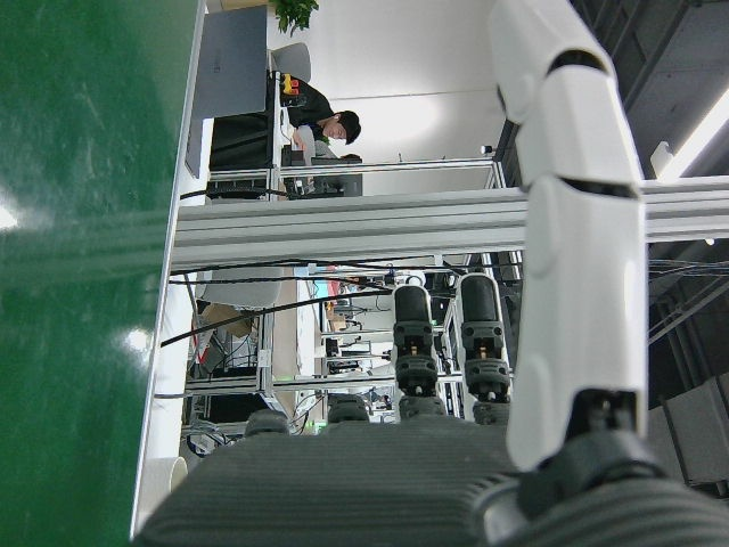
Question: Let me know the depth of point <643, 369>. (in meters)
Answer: 0.083 m

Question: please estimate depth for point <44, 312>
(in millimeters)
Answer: 208 mm

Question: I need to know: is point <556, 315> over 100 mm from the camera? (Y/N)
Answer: N

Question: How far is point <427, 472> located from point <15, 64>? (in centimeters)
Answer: 20.4 cm

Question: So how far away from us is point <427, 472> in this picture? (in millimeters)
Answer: 97 mm

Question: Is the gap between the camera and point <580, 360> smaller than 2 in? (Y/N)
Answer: N

